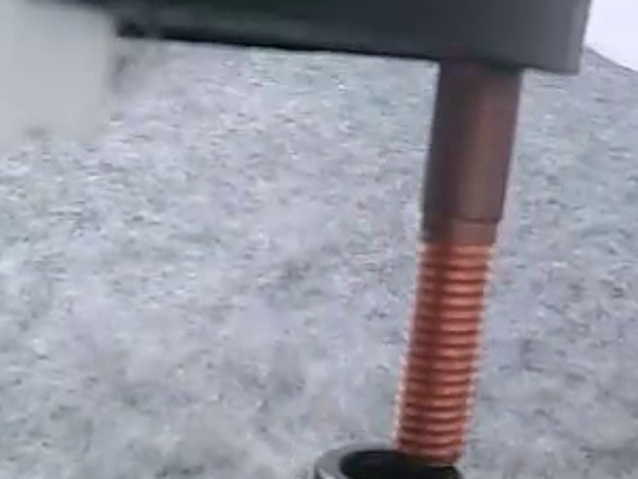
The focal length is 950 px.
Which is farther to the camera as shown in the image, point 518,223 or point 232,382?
point 518,223

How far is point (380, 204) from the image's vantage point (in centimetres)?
29.9

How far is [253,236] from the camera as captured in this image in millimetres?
277

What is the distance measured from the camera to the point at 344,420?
0.211 meters

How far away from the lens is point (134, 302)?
24.4 centimetres

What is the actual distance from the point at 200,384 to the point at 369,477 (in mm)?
107

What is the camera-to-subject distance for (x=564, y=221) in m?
0.301

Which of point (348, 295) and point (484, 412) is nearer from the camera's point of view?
point (484, 412)

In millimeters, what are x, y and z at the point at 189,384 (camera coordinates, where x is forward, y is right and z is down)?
(218, -29, 33)

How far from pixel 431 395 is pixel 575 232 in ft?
0.643

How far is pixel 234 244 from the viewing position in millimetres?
272

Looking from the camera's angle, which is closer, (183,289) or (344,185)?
(183,289)

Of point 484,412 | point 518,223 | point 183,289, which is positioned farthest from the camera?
point 518,223

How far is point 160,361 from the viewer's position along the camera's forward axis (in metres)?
0.224

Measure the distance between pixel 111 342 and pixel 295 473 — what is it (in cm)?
6.0

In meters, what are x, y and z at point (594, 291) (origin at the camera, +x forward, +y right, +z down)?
(0.264, 0.078, 0.014)

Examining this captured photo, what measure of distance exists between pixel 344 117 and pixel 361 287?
0.369 ft

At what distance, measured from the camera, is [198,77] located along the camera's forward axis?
0.374m

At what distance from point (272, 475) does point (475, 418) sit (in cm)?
4.9

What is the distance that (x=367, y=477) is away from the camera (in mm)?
117

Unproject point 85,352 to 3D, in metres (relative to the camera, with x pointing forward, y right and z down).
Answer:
(0.226, -0.053, 0.026)

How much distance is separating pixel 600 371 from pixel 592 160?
0.130 m

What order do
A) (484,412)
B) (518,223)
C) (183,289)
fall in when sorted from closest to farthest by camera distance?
(484,412) → (183,289) → (518,223)
